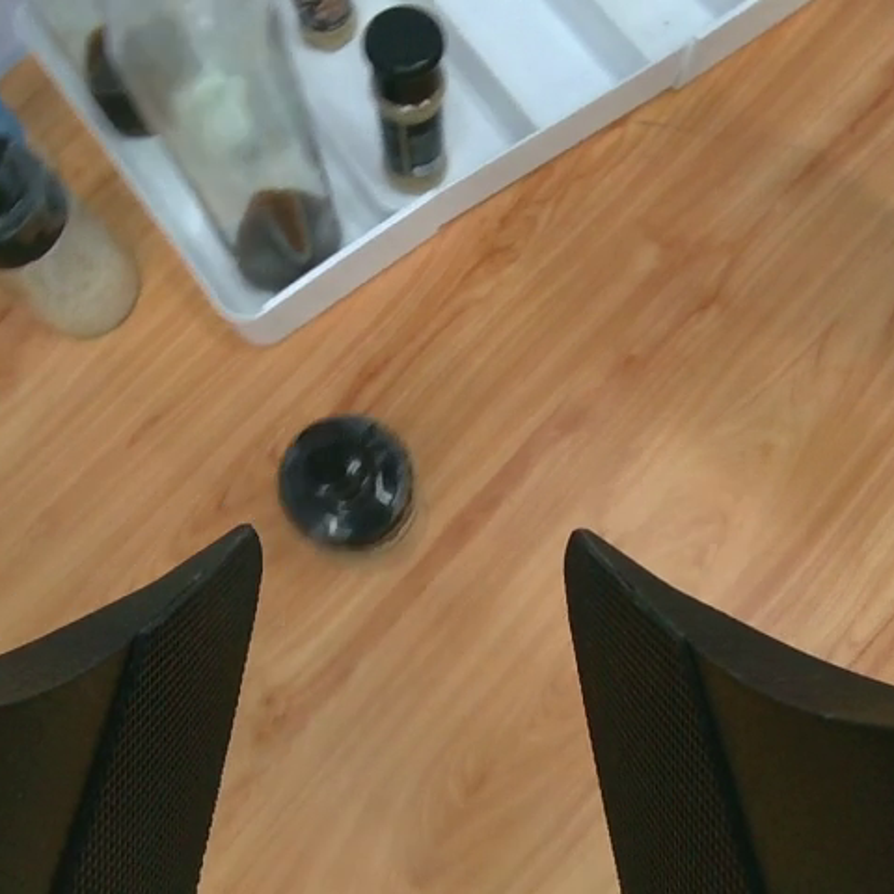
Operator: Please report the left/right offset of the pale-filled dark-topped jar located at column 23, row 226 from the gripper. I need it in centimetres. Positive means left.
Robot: 18.6
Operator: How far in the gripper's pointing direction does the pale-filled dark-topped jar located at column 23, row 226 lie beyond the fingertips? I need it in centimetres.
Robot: 22.0
